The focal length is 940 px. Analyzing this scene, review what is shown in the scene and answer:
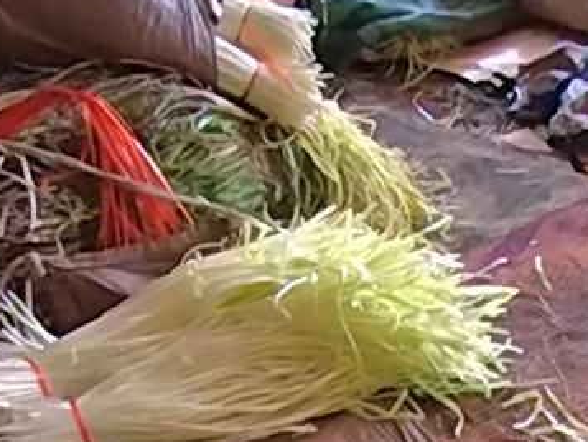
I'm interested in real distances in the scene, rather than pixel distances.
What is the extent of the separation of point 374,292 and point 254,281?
0.481 feet

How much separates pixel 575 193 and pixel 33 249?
87.2 centimetres

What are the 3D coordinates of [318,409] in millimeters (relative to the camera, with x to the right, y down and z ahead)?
(28, 215, 1054)

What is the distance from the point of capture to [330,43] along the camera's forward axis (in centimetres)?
218.8

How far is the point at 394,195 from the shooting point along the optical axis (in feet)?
4.984

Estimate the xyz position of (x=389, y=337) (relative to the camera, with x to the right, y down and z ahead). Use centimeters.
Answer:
(10.9, 13.2, 105.6)

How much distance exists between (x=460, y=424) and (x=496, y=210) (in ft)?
1.803

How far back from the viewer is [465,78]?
2258 millimetres

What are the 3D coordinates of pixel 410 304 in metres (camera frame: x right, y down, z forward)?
(0.136, 0.096, 1.075)

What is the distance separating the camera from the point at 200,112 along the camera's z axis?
51.75 inches

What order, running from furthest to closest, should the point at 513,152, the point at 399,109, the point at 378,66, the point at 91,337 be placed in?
the point at 378,66 > the point at 399,109 > the point at 513,152 > the point at 91,337

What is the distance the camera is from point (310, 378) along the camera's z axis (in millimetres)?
1053

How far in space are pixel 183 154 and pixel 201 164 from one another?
0.027 meters

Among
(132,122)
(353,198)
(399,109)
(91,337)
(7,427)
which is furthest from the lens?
(399,109)

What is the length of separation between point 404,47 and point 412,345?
4.316 ft

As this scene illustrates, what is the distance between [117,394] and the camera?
1.030 metres

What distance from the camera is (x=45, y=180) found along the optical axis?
1186 mm

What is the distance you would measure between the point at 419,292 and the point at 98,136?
1.540 ft

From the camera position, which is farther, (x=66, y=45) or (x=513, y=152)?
(x=513, y=152)

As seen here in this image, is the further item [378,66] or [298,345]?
[378,66]

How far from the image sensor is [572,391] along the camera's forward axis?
1.080 m

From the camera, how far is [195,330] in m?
1.084

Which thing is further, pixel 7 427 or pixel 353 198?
pixel 353 198
